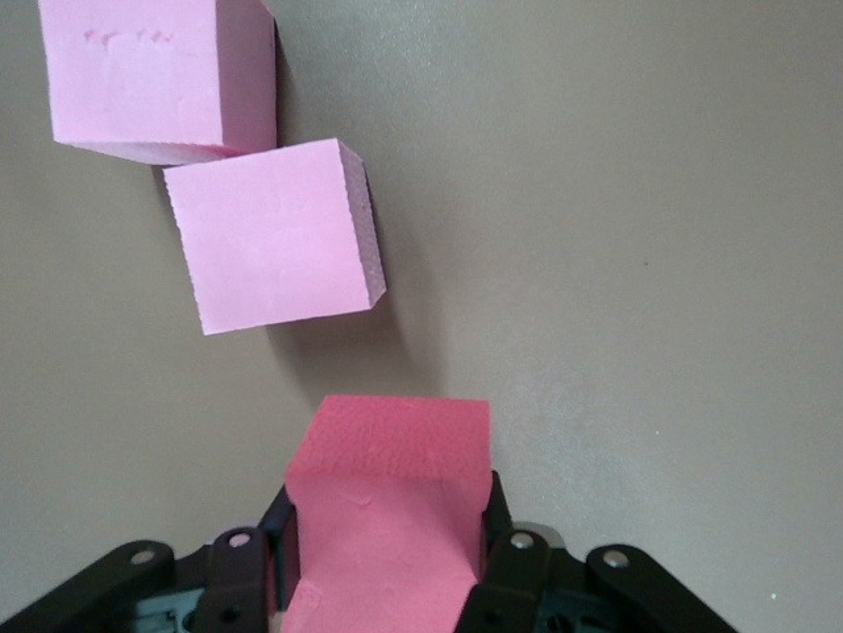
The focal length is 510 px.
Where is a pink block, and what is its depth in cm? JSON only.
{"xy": [162, 82], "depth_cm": 17.1}
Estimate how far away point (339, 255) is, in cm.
17.9
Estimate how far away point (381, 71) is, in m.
0.223
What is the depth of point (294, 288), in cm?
18.2
